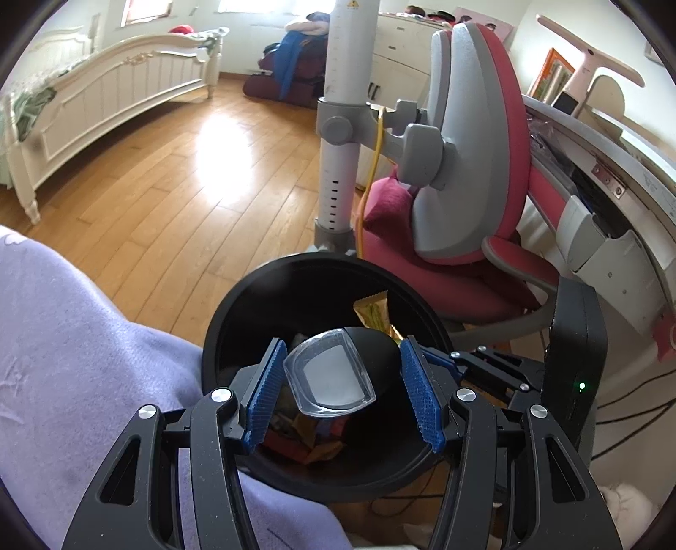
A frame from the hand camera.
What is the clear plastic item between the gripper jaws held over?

A round black bin

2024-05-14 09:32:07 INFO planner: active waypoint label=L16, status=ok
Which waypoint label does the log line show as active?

The active waypoint label is L16.

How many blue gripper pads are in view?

Two blue pads

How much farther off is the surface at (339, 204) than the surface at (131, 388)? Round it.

44cm

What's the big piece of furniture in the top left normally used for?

It's a bed, used for sleeping on.

